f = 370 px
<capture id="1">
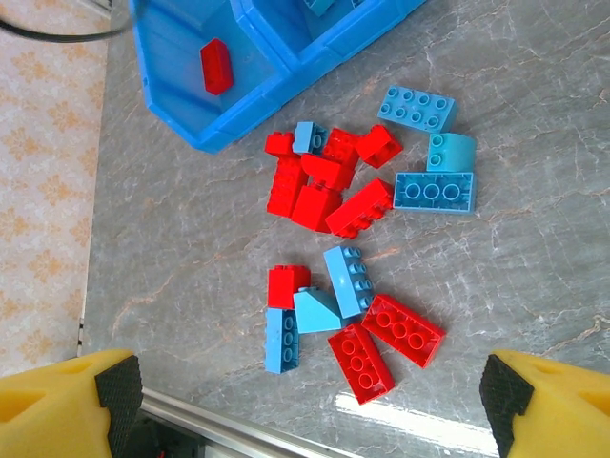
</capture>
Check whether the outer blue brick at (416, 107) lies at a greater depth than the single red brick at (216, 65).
no
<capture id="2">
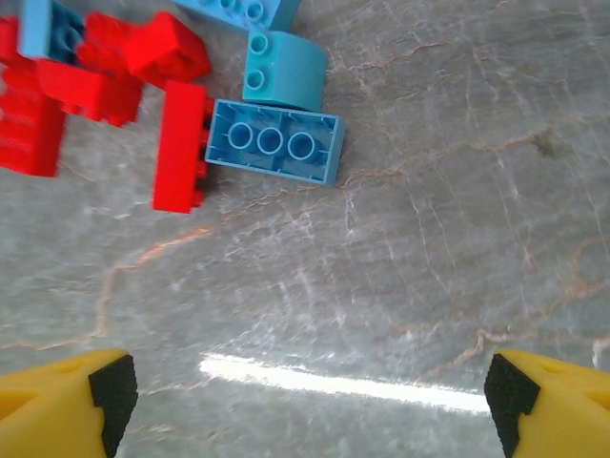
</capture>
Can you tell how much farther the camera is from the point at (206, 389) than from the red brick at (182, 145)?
It's 3.4 cm deeper.
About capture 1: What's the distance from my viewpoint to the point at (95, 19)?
It's about 75.8 cm away.
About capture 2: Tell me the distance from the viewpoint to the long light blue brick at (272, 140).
18.6 cm.
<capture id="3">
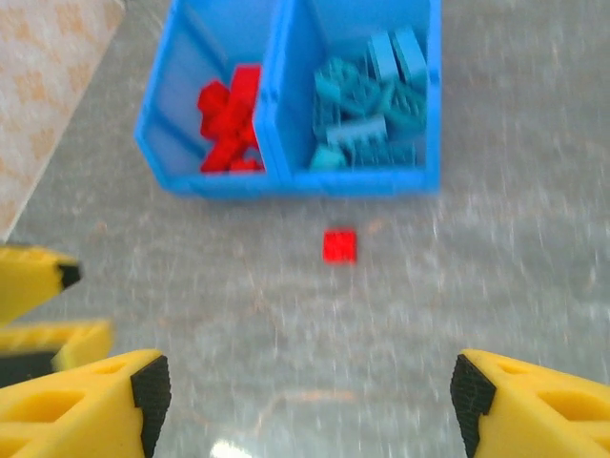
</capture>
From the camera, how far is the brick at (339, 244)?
Around 38.1 cm.
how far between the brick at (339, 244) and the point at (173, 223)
Estimated: 22.8 cm.
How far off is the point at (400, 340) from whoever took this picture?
35.1 cm, roughly.
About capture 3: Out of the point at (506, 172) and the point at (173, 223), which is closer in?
The point at (506, 172), I think.
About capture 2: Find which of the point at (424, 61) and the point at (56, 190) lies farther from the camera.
It's the point at (56, 190).
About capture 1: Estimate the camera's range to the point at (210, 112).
About 47.4 cm from the camera.
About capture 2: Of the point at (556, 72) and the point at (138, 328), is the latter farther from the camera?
yes
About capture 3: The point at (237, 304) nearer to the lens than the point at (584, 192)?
no
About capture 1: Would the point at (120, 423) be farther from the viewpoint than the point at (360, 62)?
no
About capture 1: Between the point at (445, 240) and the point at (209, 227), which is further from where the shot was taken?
It would be the point at (209, 227).
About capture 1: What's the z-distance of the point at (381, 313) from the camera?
32.5 cm.
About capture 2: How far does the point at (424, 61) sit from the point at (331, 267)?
Around 11.2 cm.
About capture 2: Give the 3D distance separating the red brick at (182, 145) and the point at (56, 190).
I'd say 12.2 cm.
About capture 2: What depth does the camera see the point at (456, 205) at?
The camera is 17.9 cm from the point at (456, 205).
